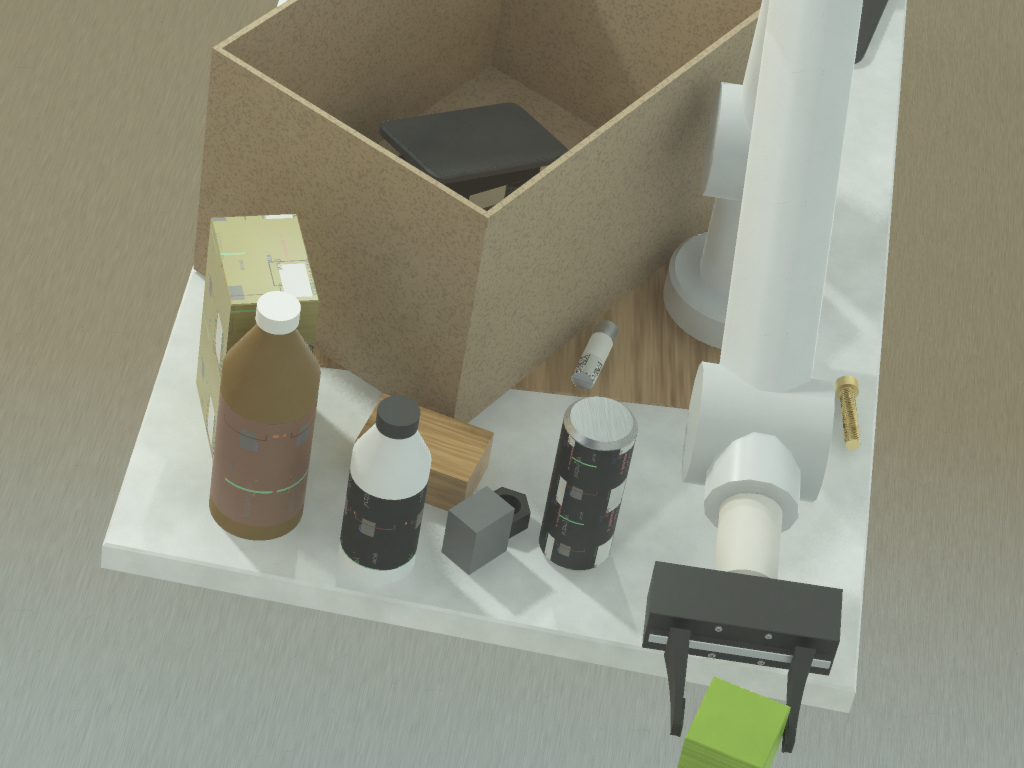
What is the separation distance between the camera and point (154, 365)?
3.69m

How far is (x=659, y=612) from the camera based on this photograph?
209.3 centimetres

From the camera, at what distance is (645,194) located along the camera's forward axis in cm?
241.1

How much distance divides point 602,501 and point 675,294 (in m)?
0.29

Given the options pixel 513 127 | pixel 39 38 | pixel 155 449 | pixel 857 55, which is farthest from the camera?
pixel 39 38

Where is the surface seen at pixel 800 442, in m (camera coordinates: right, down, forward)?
(0.202, 0.041, 2.185)

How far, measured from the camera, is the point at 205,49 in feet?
13.54

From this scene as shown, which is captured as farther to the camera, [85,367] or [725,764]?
[85,367]

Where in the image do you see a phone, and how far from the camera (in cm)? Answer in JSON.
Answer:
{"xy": [473, 142], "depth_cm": 247.6}

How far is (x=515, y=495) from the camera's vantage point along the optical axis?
2.29m

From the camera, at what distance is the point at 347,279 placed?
2.33 m

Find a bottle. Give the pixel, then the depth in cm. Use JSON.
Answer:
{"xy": [265, 425], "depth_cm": 216.7}

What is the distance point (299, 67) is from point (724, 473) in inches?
19.51

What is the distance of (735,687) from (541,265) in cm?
41.1

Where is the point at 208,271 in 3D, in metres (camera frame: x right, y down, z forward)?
(-0.221, -0.082, 2.266)

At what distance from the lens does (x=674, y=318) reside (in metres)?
2.47

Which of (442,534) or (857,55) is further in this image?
(857,55)

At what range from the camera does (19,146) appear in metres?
3.94

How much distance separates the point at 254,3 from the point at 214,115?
1.91 m
